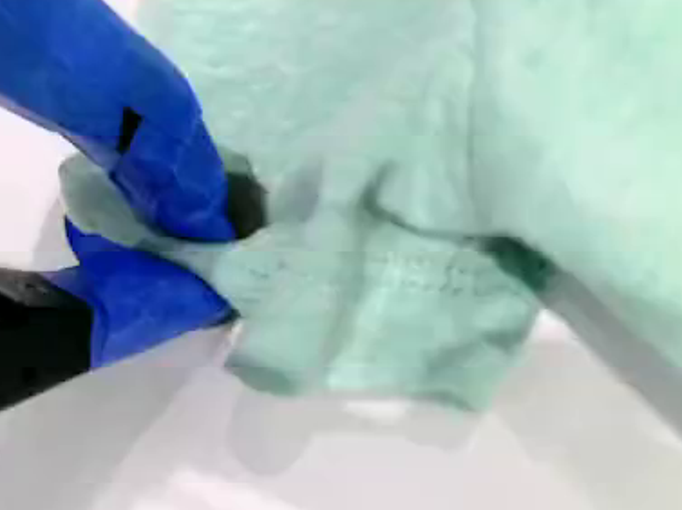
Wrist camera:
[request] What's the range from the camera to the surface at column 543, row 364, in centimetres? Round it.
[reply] The camera is 12 cm from the surface at column 543, row 364.
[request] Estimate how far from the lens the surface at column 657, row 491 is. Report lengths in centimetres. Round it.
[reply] I'd estimate 11 cm.
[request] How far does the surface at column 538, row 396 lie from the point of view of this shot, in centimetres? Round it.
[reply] 12 cm from the camera.
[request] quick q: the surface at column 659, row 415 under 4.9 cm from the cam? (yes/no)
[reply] No.
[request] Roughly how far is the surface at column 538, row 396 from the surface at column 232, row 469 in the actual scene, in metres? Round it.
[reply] Roughly 0.06 m in a straight line.
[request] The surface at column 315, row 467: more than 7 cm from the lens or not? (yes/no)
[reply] Yes.
